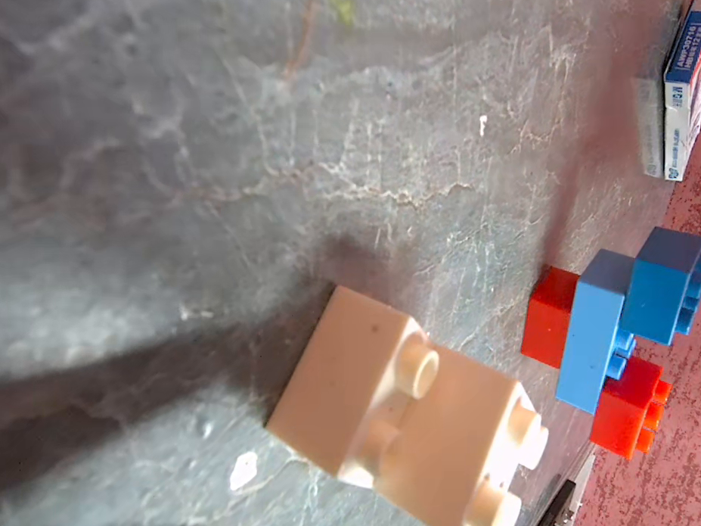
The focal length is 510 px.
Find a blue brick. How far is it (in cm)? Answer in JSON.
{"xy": [603, 285], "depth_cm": 21.1}
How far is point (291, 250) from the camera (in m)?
0.09
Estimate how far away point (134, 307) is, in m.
0.07
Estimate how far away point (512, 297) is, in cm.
21.3
